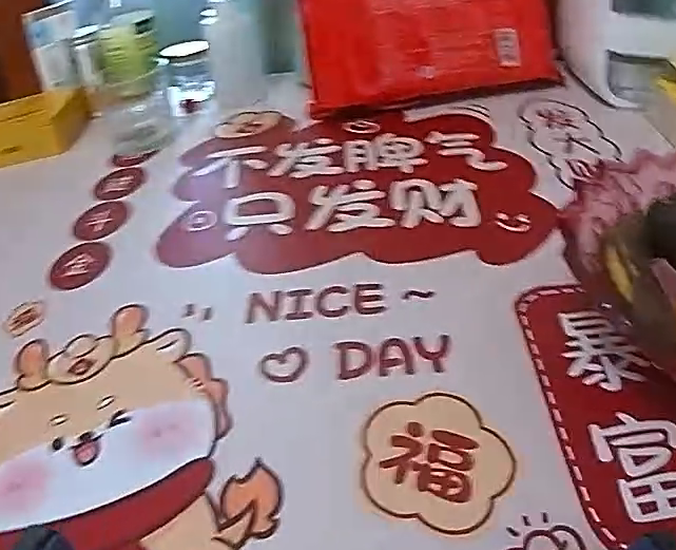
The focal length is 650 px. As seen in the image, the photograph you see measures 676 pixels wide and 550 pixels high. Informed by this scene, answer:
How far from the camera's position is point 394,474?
0.320 metres

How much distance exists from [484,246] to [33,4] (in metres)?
0.678

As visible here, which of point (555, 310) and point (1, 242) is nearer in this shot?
point (555, 310)

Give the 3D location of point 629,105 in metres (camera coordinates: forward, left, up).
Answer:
(0.663, -0.324, 0.198)

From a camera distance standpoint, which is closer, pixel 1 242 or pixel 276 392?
pixel 276 392

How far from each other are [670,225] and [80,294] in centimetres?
41.1

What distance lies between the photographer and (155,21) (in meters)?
0.743

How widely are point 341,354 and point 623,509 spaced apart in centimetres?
18.9

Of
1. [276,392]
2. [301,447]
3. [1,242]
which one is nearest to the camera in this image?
[301,447]

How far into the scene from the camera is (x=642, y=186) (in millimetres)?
429

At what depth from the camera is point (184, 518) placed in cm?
30.6

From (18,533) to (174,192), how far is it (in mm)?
351

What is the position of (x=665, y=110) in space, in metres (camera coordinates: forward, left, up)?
(0.603, -0.339, 0.180)

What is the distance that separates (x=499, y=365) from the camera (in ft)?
1.232

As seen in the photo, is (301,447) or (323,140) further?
(323,140)

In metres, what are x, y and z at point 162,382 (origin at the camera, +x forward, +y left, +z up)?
(0.387, 0.108, -0.065)

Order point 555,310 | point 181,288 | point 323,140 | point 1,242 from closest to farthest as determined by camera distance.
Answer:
point 555,310 → point 181,288 → point 1,242 → point 323,140

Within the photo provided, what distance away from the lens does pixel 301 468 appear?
0.328 metres

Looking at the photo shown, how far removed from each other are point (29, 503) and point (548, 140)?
1.785 ft

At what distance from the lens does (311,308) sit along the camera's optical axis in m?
0.432

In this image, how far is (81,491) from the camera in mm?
324

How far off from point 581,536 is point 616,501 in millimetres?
29

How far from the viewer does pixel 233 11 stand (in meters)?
0.680
